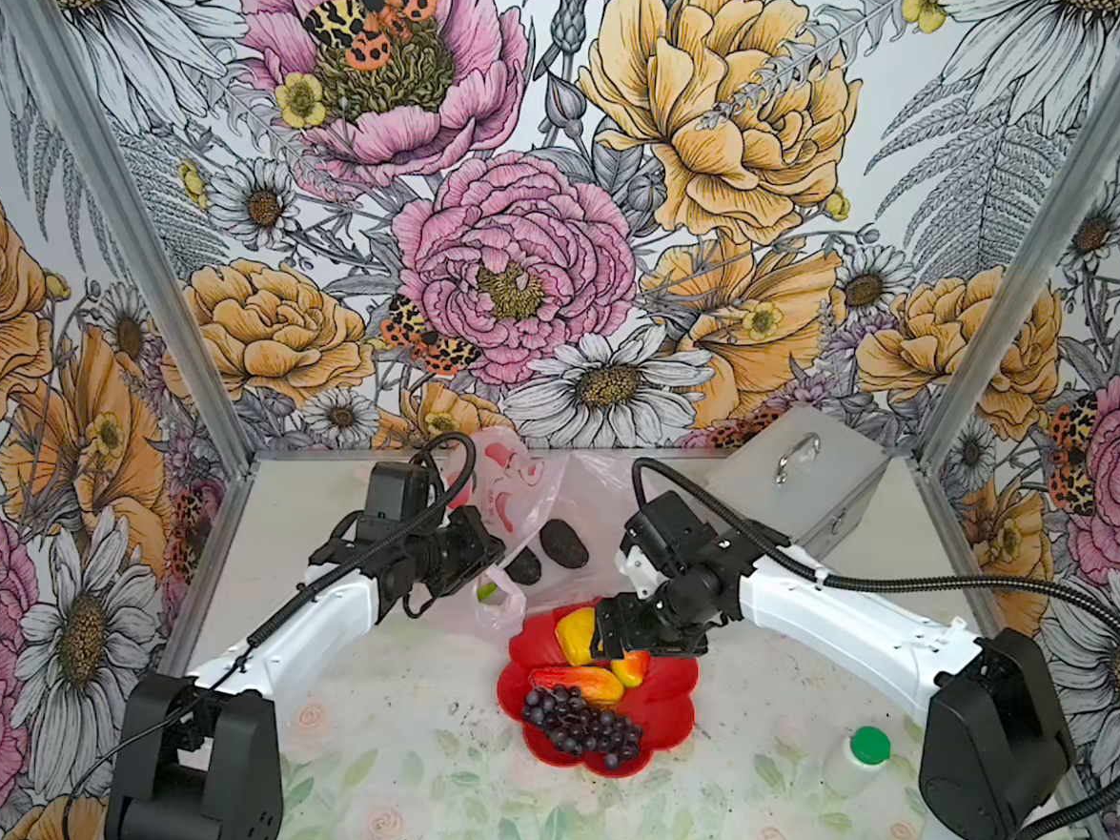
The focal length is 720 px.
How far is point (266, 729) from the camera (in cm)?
48.1
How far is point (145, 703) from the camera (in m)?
0.47
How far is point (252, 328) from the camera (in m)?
1.10
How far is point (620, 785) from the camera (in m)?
0.88
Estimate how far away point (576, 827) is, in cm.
85.0
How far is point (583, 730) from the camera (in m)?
0.88
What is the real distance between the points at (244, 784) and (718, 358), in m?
0.93
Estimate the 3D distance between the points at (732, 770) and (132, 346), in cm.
96.4
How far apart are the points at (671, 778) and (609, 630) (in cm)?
23.5
